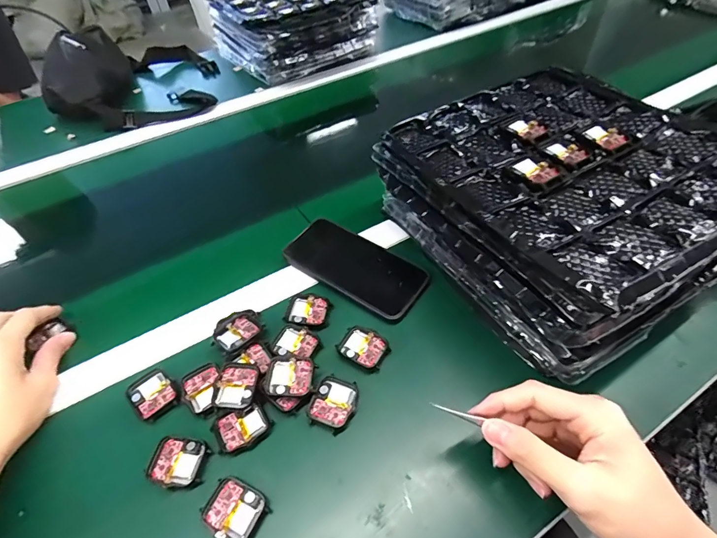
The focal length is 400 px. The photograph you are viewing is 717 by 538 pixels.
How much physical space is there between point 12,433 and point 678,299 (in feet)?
1.861

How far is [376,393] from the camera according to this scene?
364 millimetres

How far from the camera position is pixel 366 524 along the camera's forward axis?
0.299m

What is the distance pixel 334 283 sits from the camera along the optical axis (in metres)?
0.433

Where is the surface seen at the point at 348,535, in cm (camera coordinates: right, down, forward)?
(-0.7, 20.1, 29.8)

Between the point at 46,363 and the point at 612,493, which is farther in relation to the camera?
the point at 46,363

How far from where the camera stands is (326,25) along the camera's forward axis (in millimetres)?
769

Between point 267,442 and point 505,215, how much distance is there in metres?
0.280

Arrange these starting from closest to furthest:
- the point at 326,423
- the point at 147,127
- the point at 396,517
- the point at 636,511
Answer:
1. the point at 636,511
2. the point at 396,517
3. the point at 326,423
4. the point at 147,127

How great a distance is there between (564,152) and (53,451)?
1.796 ft

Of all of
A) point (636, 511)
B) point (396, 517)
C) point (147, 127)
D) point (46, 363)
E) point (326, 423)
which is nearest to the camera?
point (636, 511)

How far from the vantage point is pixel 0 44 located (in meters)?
0.927

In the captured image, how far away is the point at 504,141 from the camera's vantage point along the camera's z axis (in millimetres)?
410

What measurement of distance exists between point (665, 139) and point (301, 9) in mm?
654

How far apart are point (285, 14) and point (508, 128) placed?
20.83 inches

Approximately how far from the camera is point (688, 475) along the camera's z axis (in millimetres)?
898

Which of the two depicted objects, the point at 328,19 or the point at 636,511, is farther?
the point at 328,19

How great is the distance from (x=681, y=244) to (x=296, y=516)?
0.355 meters

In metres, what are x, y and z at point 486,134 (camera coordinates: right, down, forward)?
(0.137, -0.144, 0.422)

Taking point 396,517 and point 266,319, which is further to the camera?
point 266,319

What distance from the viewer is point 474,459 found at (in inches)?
12.62

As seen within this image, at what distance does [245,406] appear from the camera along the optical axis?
0.345 m

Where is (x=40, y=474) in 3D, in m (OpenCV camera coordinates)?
(-0.270, 0.175, 0.336)
